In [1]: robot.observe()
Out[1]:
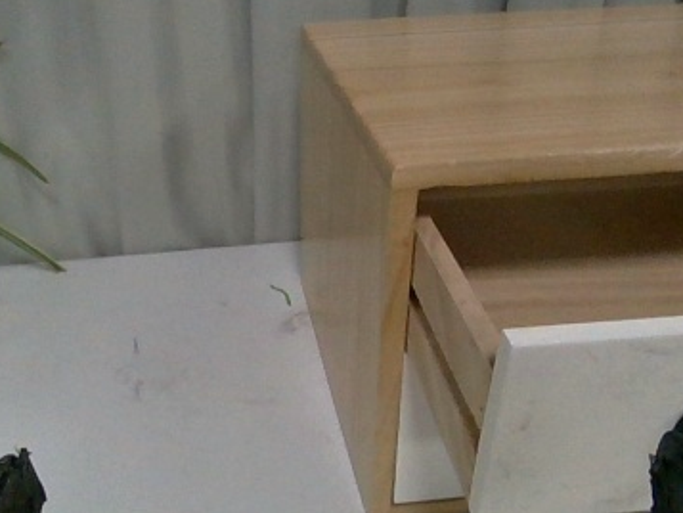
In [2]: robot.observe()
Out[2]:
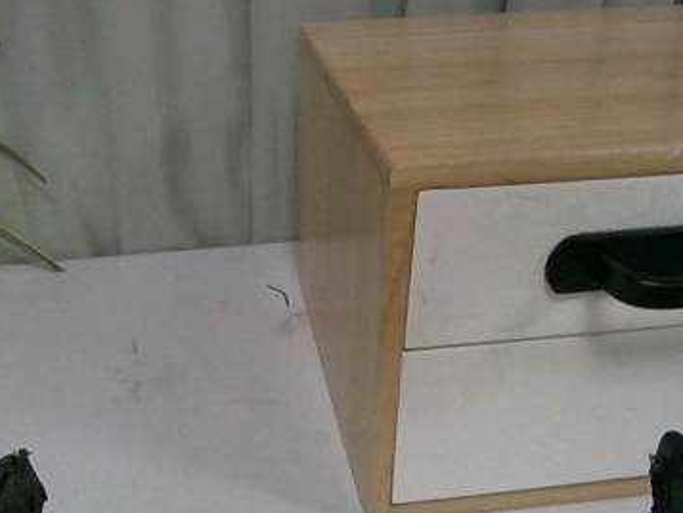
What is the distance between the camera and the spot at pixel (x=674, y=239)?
34.4 cm
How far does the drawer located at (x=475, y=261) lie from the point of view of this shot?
33.4 cm
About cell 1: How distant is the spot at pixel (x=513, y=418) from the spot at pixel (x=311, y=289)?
35.0 cm
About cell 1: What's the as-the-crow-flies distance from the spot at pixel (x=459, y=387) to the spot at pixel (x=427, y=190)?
12.2 cm
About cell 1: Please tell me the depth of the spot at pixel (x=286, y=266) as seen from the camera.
65.1 cm
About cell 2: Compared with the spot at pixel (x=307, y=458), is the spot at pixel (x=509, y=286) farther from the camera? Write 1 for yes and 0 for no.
0
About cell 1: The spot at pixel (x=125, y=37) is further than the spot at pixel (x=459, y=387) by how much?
28.9 cm
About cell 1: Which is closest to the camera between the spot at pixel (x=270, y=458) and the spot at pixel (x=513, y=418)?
the spot at pixel (x=513, y=418)
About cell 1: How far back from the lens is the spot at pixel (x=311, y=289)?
57.7 cm
